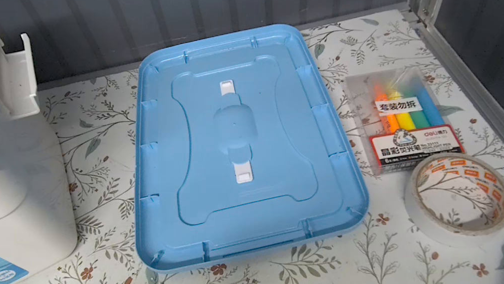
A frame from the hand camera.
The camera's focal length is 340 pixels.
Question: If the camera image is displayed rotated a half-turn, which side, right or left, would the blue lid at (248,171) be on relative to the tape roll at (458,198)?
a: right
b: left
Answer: a

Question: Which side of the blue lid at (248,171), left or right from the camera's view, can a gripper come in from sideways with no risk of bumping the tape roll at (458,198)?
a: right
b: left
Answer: b

